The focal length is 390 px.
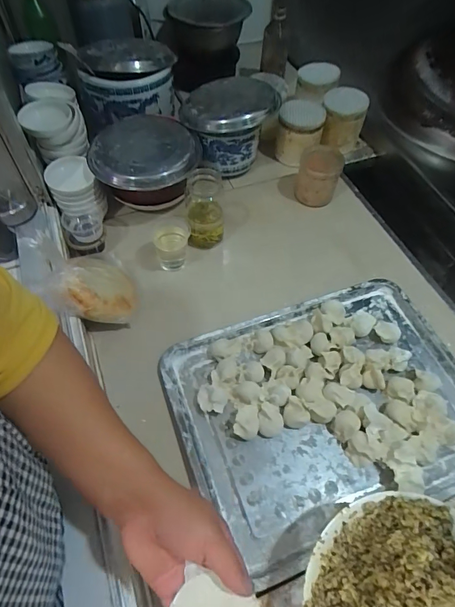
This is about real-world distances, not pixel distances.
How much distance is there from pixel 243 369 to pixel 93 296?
0.247 m

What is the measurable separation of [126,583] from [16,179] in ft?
1.938

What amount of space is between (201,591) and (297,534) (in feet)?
0.629

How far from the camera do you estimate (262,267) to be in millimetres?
753

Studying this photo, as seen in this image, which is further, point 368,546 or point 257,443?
point 257,443

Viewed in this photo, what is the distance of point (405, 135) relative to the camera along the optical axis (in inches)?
36.28

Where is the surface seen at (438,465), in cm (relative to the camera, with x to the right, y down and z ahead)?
(29.2, 22.4, 53.2)

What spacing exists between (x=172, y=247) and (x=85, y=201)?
0.181 meters

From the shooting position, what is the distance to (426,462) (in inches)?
20.16

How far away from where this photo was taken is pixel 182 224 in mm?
660

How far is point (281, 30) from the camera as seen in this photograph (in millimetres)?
957

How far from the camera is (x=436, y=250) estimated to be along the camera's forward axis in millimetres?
832

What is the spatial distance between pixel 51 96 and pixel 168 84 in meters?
0.221

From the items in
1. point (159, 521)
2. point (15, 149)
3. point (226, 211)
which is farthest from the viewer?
point (226, 211)

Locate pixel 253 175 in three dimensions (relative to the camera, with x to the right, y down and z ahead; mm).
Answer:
(56, -278, 834)

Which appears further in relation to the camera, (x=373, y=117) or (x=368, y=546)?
(x=373, y=117)

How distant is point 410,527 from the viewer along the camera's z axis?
36.4 cm

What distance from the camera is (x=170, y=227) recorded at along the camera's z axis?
669mm

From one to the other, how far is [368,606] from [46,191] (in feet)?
2.349

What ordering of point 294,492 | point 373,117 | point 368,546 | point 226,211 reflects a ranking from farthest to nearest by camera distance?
point 373,117 → point 226,211 → point 294,492 → point 368,546

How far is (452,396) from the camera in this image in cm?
58.5

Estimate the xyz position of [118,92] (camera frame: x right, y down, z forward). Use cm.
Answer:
(-20.2, -38.9, 71.1)
